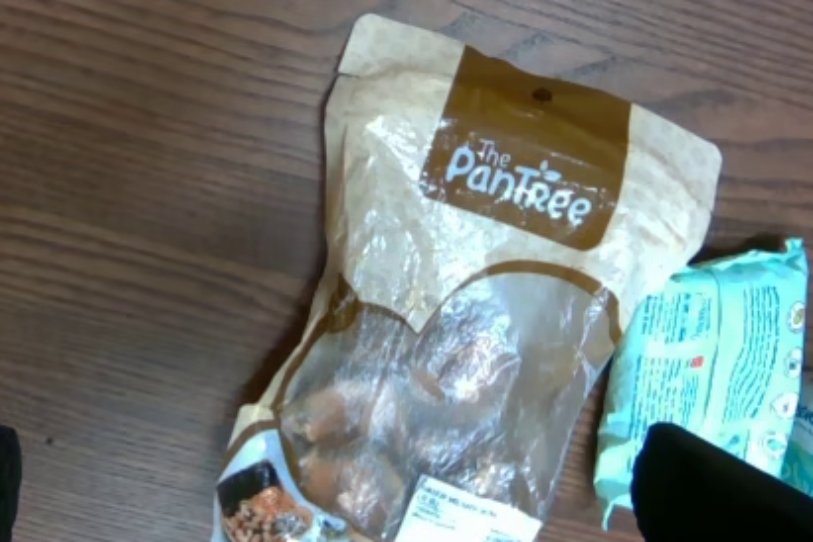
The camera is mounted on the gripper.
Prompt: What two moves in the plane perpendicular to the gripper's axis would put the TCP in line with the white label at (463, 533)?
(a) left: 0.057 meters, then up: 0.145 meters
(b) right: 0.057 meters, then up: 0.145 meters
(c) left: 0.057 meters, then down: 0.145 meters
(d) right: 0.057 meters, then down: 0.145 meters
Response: (d)

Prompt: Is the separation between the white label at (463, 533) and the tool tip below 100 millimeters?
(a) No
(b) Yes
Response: (a)

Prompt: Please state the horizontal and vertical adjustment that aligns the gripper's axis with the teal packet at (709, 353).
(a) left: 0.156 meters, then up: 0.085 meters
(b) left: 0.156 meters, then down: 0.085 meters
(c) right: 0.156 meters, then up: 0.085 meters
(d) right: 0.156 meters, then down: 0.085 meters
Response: (d)

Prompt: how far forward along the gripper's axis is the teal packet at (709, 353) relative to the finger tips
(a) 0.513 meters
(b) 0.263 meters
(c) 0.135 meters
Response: (c)

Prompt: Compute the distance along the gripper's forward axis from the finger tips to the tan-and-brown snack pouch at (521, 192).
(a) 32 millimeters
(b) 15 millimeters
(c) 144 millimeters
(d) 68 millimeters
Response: (c)

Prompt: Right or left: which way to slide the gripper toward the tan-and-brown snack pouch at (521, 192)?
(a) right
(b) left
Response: (a)

